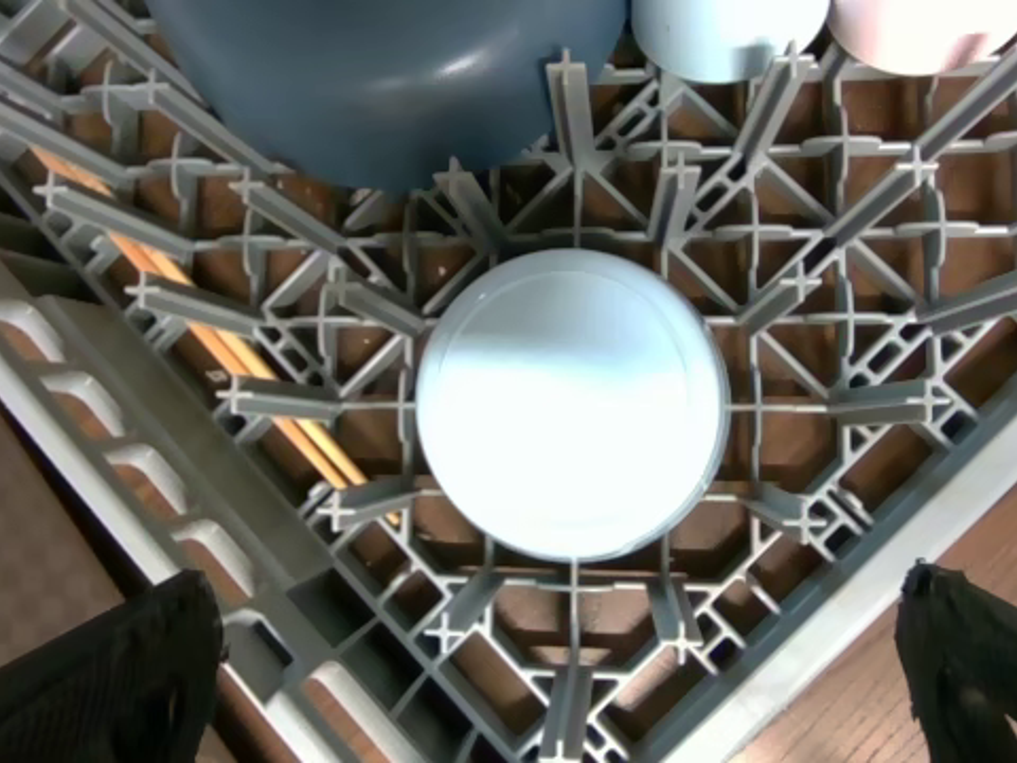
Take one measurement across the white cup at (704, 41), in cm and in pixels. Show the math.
True size ≈ 6.4 cm
Opposite edges: (638, 41), (812, 41)
Size in pixels = 812 − 638 = 174 px
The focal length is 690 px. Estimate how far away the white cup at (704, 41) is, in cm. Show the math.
Depth = focal length × true size ÷ size in pixels = 690 × 6.4 ÷ 174 = 25.4 cm
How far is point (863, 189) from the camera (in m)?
0.294
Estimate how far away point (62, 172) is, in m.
0.326
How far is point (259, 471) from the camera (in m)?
0.310
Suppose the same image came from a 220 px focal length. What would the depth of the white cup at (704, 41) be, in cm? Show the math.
Depth = focal length × true size ÷ size in pixels = 220 × 6.4 ÷ 174 = 8.1 cm
